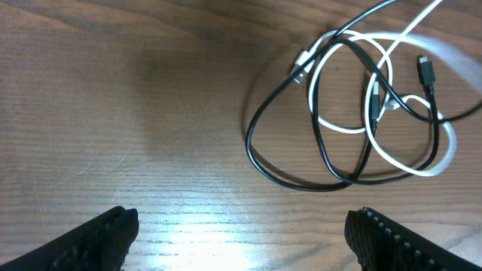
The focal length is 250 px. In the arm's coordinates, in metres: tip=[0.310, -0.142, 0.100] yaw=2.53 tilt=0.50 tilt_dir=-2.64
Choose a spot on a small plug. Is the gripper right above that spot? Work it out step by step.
Small plug: at (305, 55)
Going straight down, the gripper lands at: (209, 175)
Error right in the image ≈ 0.082 m
Error up in the image ≈ 0.104 m
Image right, in the arm's axes = (cos(yaw), sin(yaw)) = (cos(2.53), sin(2.53)) = (-0.819, 0.574)
Image up, in the arm's axes = (-sin(yaw), cos(yaw)) = (-0.574, -0.819)
Move = error right × image right + error up × image up = 0.082 × (-0.819, 0.574) + 0.104 × (-0.574, -0.819) = (-0.127, -0.038) m
New position = tip + move = (0.310, -0.142) + (-0.127, -0.038) = (0.183, -0.180) m
Length of the move = √((-0.127)² + (-0.038)²) = 0.133 m
Lined up (within 0.02 m)? 0.133 ≥ 0.02, so no
